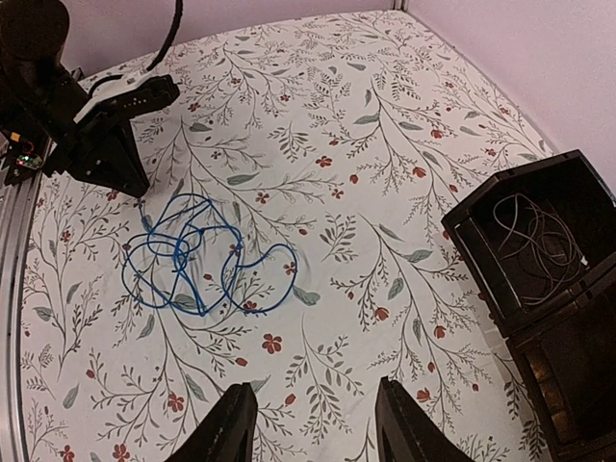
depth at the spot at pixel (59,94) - 22.1 cm
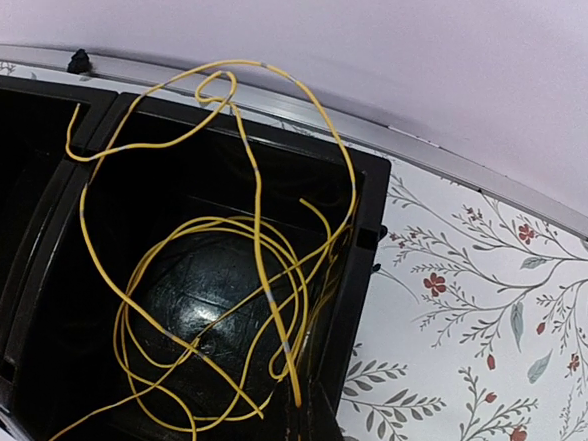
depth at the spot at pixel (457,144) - 24.0 cm
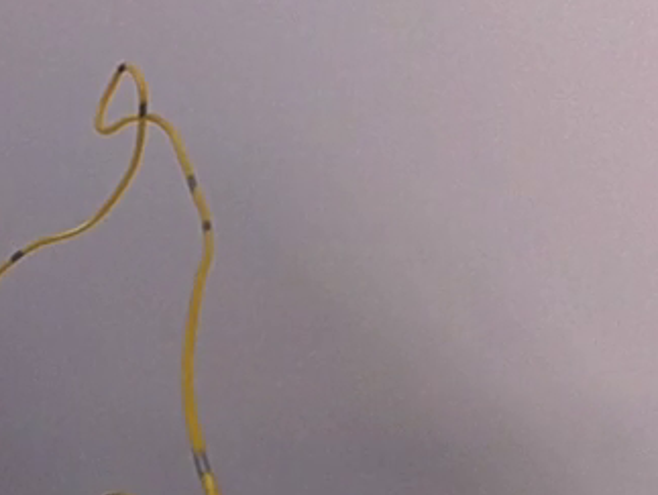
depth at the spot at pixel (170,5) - 34.3 cm
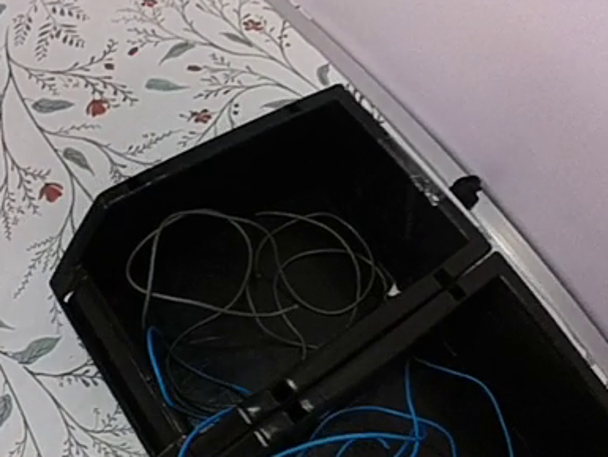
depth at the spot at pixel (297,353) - 28.1 cm
